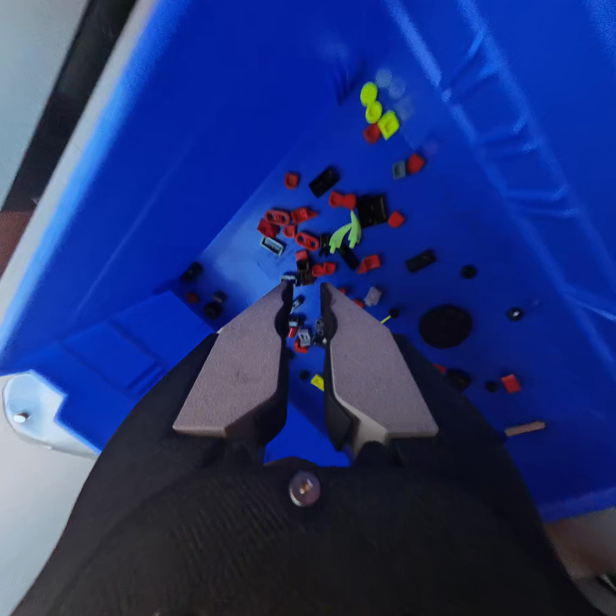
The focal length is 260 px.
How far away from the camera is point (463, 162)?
129 millimetres

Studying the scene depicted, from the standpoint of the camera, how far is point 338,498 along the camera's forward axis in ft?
0.159

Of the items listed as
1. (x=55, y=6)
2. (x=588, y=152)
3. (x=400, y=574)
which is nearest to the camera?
(x=400, y=574)

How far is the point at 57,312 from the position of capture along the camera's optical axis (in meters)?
0.112

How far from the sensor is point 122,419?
134mm

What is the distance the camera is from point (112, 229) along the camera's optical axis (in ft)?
0.312

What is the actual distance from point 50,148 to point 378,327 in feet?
0.793

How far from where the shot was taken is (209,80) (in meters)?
0.073

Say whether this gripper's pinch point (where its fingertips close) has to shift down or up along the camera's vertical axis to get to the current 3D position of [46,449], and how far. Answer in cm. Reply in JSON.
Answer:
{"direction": "down", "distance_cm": 19.3}

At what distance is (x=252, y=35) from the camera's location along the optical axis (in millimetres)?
72

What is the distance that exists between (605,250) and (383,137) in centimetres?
10.7

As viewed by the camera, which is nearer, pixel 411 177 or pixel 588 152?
pixel 588 152

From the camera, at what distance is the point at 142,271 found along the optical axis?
0.140 m

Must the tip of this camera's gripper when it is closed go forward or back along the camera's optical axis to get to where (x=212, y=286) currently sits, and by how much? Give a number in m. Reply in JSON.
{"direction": "forward", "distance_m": 0.040}

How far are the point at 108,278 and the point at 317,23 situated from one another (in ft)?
0.425

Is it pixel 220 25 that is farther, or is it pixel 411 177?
pixel 411 177

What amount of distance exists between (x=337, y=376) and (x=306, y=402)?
0.158 metres

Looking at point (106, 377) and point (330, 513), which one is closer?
point (330, 513)

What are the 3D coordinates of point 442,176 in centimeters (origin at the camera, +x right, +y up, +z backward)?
(7.3, 7.1, -14.1)

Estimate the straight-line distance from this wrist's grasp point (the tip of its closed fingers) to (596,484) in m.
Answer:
0.214

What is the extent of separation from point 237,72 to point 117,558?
0.117 metres

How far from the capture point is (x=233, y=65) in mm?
75

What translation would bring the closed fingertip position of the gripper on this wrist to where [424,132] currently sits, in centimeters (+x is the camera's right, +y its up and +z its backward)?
(5.8, 7.2, 2.4)

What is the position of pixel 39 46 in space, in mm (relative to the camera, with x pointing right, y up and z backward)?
(-152, 148, -147)

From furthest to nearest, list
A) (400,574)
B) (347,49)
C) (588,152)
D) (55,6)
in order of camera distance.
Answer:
(55,6) > (347,49) > (588,152) > (400,574)

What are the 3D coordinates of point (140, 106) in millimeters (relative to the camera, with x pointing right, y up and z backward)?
(-42, 51, -65)

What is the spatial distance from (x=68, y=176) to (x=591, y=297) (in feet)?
0.966
